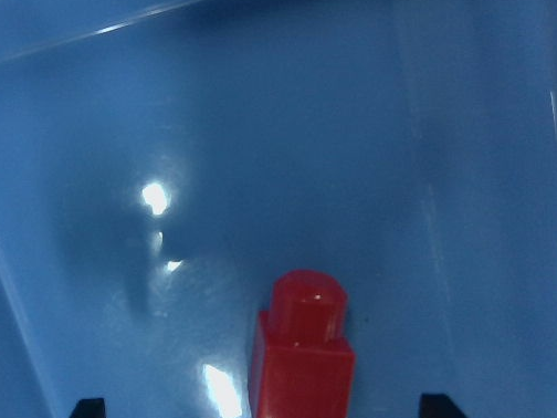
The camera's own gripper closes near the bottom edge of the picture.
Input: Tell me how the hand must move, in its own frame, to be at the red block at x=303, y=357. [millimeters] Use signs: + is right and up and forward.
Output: 16, 10, 16
